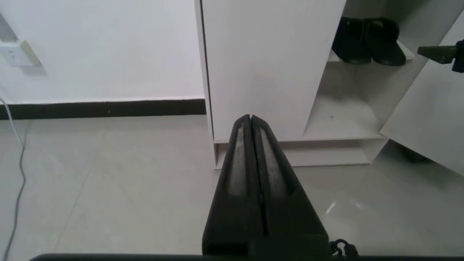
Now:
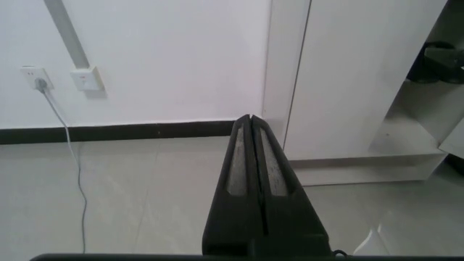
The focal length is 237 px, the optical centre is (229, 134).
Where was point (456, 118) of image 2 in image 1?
[395, 101]
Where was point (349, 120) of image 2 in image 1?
[276, 102]
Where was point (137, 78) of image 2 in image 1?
[72, 54]
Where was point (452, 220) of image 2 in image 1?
[389, 205]
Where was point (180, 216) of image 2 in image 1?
[115, 195]
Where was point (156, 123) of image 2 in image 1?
[102, 101]
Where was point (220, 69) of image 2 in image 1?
[159, 45]
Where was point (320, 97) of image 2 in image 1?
[237, 77]
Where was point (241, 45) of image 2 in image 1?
[176, 18]
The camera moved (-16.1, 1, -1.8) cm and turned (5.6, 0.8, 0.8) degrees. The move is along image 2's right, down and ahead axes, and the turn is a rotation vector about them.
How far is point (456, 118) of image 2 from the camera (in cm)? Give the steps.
In image 1: (395, 101)
Lens distortion: too large to triangulate
Depth by eye ≈ 50.5 cm
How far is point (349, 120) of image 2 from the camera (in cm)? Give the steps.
In image 1: (276, 102)
Lens distortion: small
With the camera's turn undone = (276, 102) rotated by (-5.6, -0.8, -0.8) degrees = (272, 125)
Disparity in x = 272 − 349 = -77 px
Pixels from centre = 272 − 229 = 43 px
Depth = (focal length × move right − pixels from centre × move ahead) / disparity = (237 × (-16.1) − 43 × (-1.8)) / (-77) = (-3815.7 − (-77.4)) / (-77) = -3738.3 / (-77) = 48.5 cm
